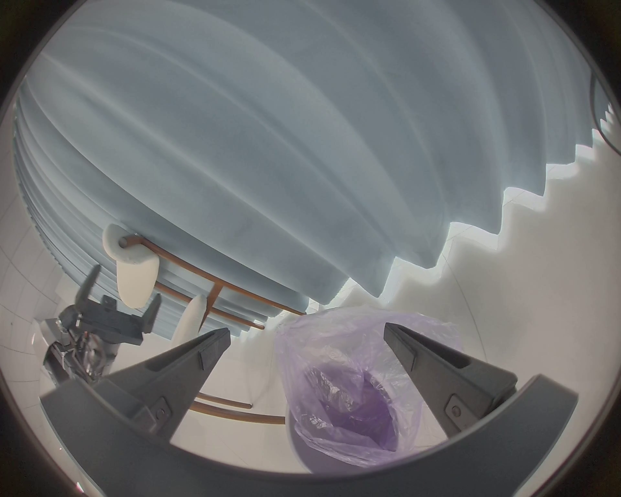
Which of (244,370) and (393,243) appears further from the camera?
(244,370)

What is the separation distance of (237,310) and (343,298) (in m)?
0.513

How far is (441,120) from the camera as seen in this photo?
0.180 meters

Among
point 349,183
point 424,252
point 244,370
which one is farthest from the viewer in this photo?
point 244,370

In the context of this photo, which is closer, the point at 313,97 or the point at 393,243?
the point at 313,97

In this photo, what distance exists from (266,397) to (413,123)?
987 millimetres

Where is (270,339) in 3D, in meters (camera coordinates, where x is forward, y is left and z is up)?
(0.769, 0.199, -0.456)

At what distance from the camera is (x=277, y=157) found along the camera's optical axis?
262mm

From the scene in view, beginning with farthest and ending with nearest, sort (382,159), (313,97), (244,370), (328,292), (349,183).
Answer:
(244,370), (328,292), (349,183), (382,159), (313,97)

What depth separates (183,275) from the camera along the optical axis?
1.840 feet

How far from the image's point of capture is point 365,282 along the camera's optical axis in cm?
41.1

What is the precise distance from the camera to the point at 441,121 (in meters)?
0.183

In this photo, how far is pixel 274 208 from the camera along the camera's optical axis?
26.7 centimetres

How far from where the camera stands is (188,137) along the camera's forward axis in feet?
0.616

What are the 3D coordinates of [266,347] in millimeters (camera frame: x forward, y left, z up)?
(734, 211, -481)

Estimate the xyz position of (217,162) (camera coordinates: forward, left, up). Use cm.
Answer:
(21.6, 13.8, 12.9)

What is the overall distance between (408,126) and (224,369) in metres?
1.420

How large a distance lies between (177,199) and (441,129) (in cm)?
54.2

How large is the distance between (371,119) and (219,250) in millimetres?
413

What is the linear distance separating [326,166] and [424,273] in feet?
1.295

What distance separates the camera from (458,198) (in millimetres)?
299

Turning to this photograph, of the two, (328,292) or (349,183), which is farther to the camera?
(328,292)

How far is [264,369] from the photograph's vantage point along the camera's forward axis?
2.162ft
